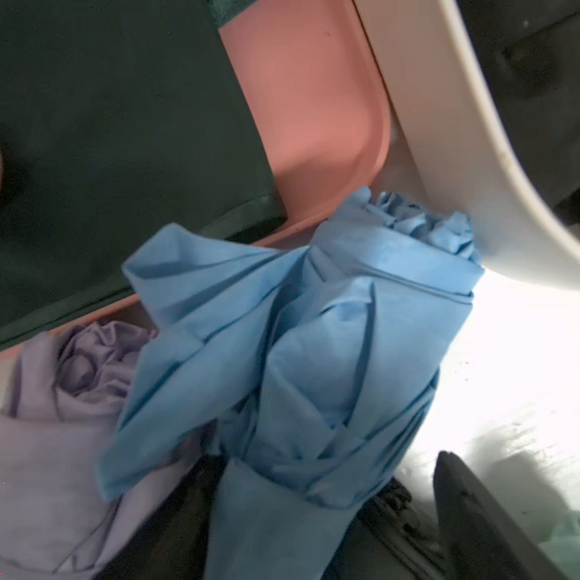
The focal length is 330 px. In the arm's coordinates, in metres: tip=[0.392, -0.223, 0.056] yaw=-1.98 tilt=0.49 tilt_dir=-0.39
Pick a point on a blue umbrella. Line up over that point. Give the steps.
Blue umbrella: pixel (299, 347)
Spot straight below the gripper: (331, 467)
Gap right in the image ~ -0.007 m
Gap up in the image ~ 0.036 m
Image right, in the arm's axes = (cos(yaw), sin(yaw)) = (cos(-1.98), sin(-1.98)) = (-0.398, -0.917)
Image up, in the arm's axes = (-sin(yaw), cos(yaw)) = (0.917, -0.398)
Move = gap right * image right + gap up * image up = -0.007 * (-0.398, -0.917) + 0.036 * (0.917, -0.398) = (0.036, -0.008) m
Target = tip + move = (0.392, -0.223) + (0.036, -0.008) = (0.428, -0.231) m
Length of the move = sqrt(0.036**2 + (-0.008)**2) = 0.037 m
Already lined up (within 0.02 m)? 0.037 >= 0.02, so no
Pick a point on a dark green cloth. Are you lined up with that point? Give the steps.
Dark green cloth: pixel (102, 87)
Spot straight below the gripper: (331, 467)
Gap right in the image ~ -0.092 m
Gap up in the image ~ 0.126 m
Image right, in the arm's axes = (cos(yaw), sin(yaw)) = (cos(-1.98), sin(-1.98)) = (-0.398, -0.917)
Image up, in the arm's axes = (-sin(yaw), cos(yaw)) = (0.917, -0.398)
Move = gap right * image right + gap up * image up = -0.092 * (-0.398, -0.917) + 0.126 * (0.917, -0.398) = (0.152, 0.034) m
Target = tip + move = (0.392, -0.223) + (0.152, 0.034) = (0.544, -0.189) m
Length of the move = sqrt(0.152**2 + 0.034**2) = 0.156 m
Lined up (within 0.02 m)? 0.156 >= 0.02, so no
